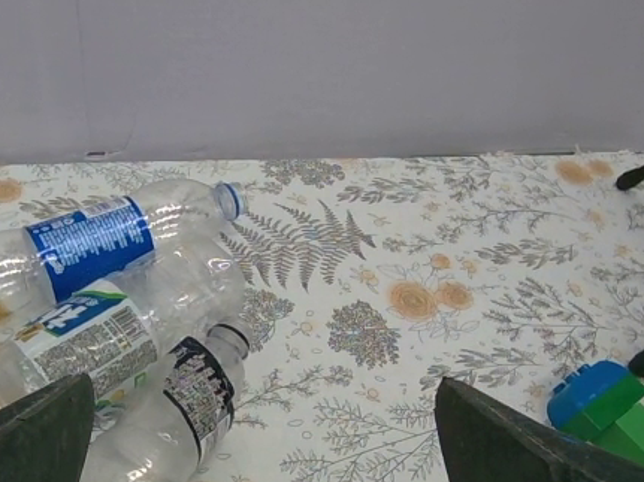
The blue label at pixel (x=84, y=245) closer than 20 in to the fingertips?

yes

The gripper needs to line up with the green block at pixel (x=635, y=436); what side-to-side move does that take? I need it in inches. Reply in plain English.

Something like 10.0 in right.

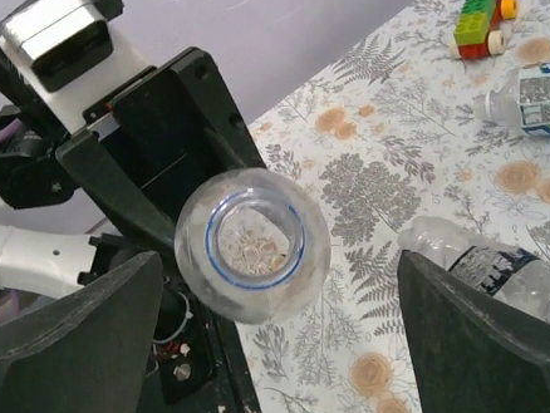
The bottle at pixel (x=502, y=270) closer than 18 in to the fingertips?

yes

